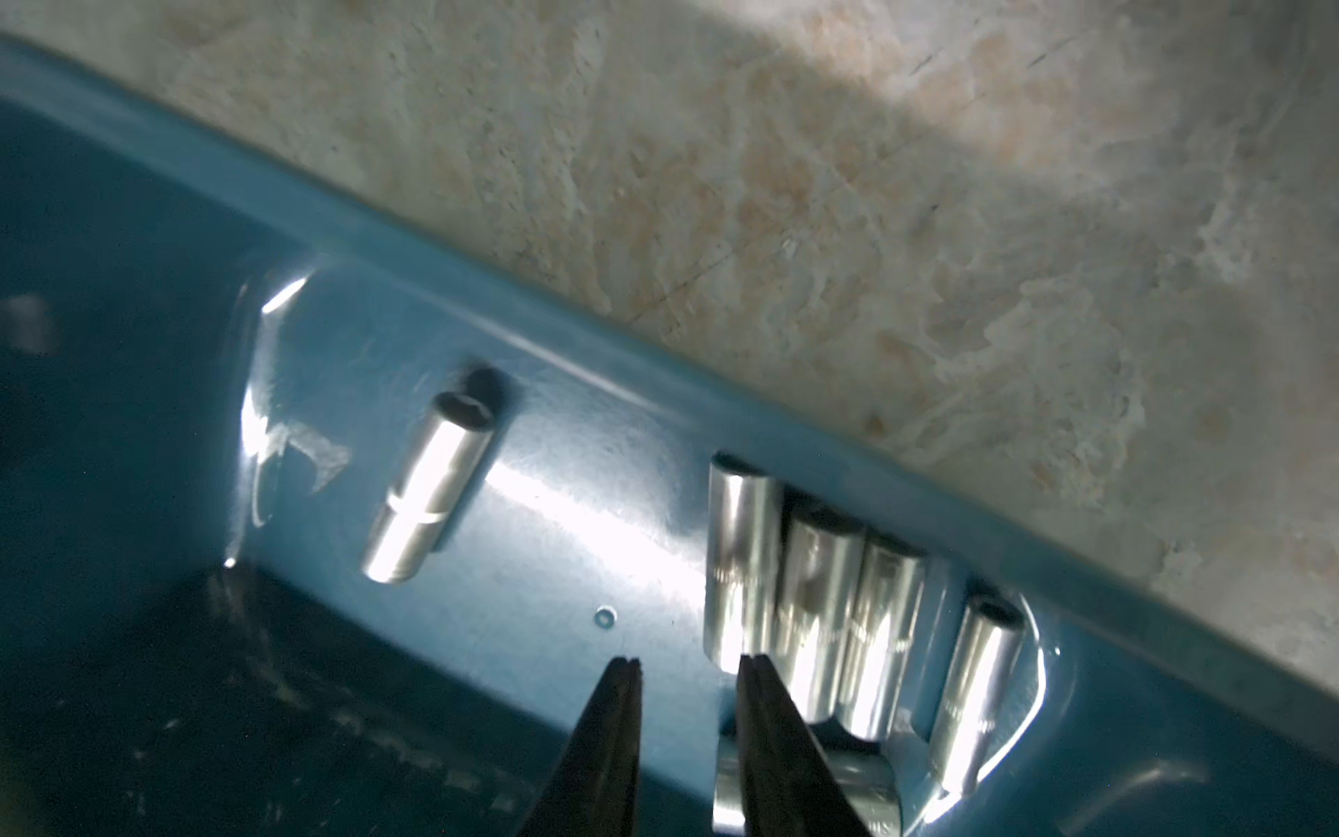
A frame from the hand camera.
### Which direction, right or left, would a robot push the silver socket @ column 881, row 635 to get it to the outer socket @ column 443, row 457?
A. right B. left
B

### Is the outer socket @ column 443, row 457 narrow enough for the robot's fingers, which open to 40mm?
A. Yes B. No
A

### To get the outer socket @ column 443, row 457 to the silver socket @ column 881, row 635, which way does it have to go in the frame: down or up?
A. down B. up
A

